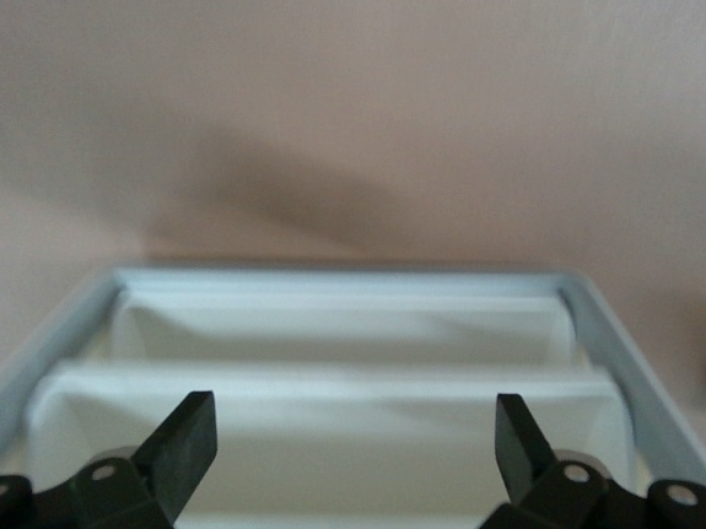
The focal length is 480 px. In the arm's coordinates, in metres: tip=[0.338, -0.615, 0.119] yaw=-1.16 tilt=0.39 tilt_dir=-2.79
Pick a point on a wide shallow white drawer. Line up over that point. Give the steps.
Wide shallow white drawer: pixel (333, 413)
Spot straight below the gripper: (372, 246)
Gap right in the image ≈ -0.014 m
Gap up in the image ≈ -0.034 m
Image right, in the arm's axes = (cos(yaw), sin(yaw)) = (cos(-1.16), sin(-1.16)) = (0.399, -0.917)
Image up, in the arm's axes = (-sin(yaw), cos(yaw)) = (0.917, 0.399)
Move = gap right * image right + gap up * image up = -0.014 * (0.399, -0.917) + (-0.034) * (0.917, 0.399) = (-0.037, -0.001) m
Goal = tip + move = (0.338, -0.615) + (-0.037, -0.001) = (0.301, -0.616) m
Distance to move = sqrt((-0.037)^2 + (-0.001)^2) = 0.037 m
Lined up already (within 0.02 m)? 0.037 >= 0.02, so no
